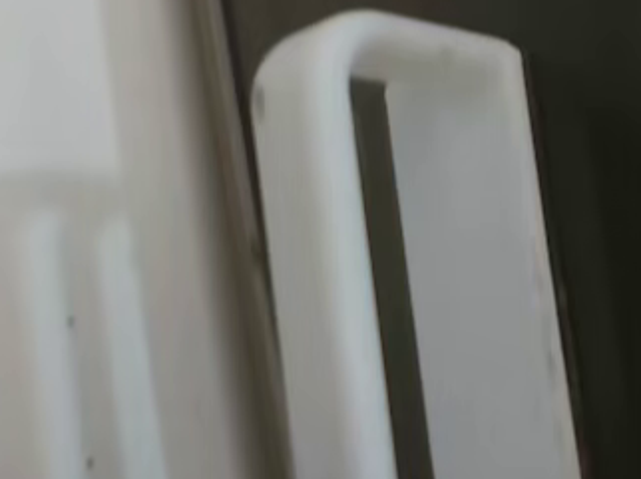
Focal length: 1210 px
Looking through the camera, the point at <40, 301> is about 17 cm away.
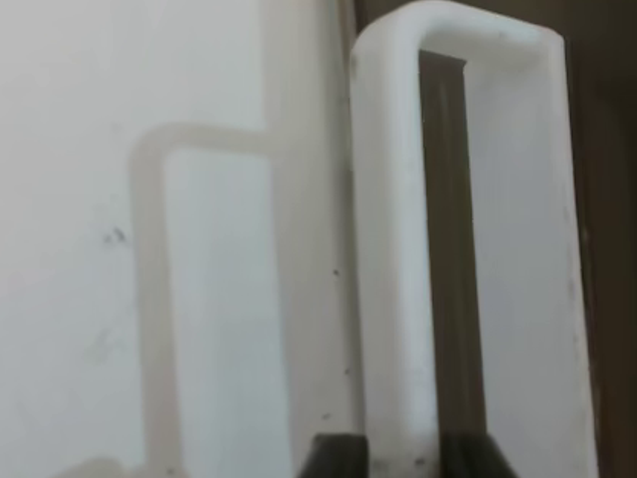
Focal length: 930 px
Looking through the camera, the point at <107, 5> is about 16 cm away.
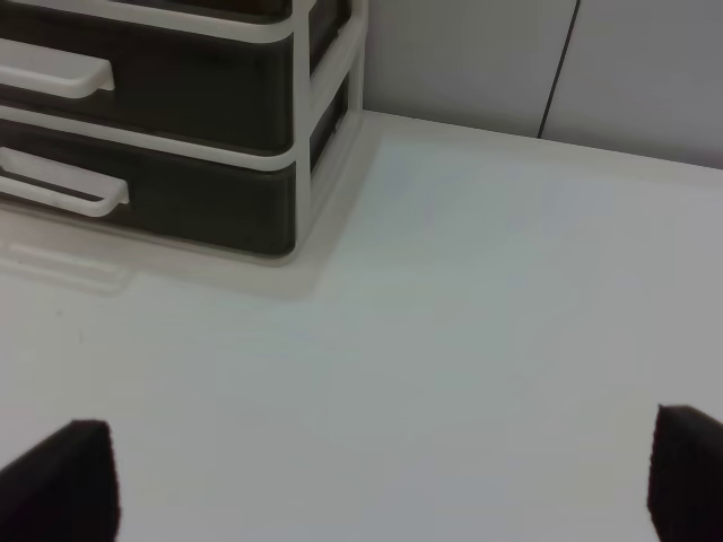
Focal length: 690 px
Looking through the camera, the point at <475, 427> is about 43 cm away.
